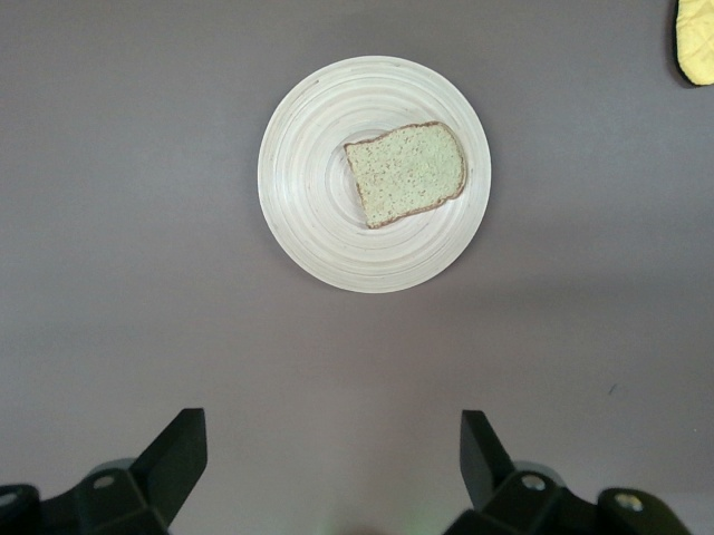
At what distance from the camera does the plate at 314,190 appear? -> Approximately 23.4 inches
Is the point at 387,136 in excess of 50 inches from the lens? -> No
